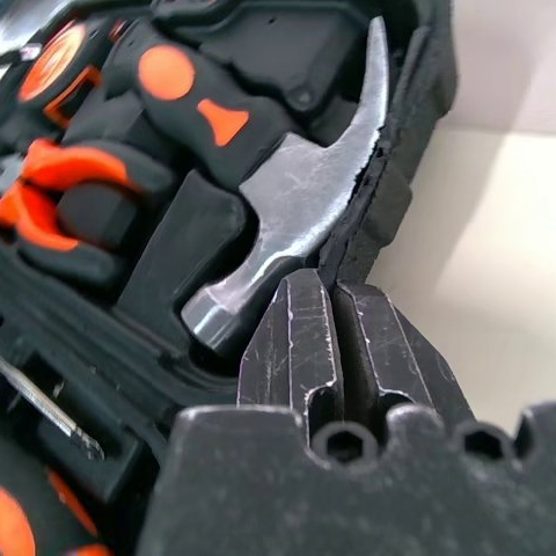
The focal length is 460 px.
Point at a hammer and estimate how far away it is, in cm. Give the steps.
Location: (294, 220)
Opposite edges: (189, 329), (387, 80)
Apparent span = √((387 − 189)² + (329 − 80)²) = 318 px
True span ≈ 8.0 cm
Distance from the camera = focal length × true span / apparent span = 460 × 8.0 / 318 = 11.6 cm
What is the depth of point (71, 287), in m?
0.15
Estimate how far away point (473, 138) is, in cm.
13.8
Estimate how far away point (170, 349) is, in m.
0.13
